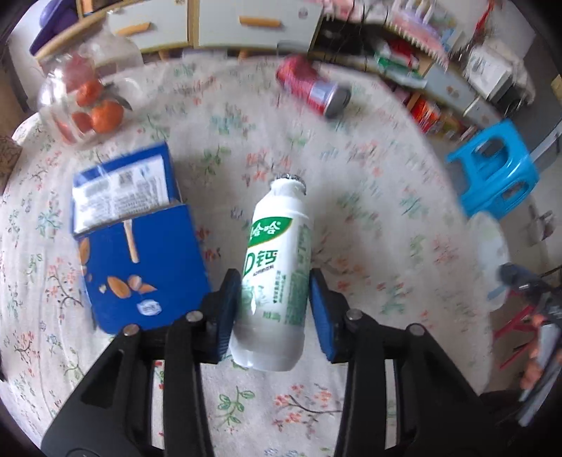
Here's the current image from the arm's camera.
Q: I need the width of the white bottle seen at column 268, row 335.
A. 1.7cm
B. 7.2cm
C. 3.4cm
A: C
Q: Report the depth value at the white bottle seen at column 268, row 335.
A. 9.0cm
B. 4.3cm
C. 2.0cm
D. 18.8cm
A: A
